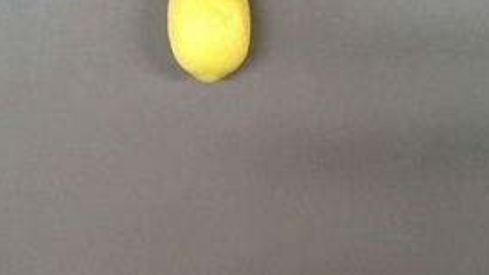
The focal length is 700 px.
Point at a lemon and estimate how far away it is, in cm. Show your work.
Location: (209, 15)
Endpoints: (168, 19), (248, 19)
Size in pixels = 248 − 168 = 80 px
Physical size ≈ 5.9 cm
Depth = focal length × physical size ÷ size in pixels = 700 × 5.9 ÷ 80 = 51.6 cm
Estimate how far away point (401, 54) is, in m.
0.567
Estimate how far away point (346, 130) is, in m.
0.575
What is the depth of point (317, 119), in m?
0.574
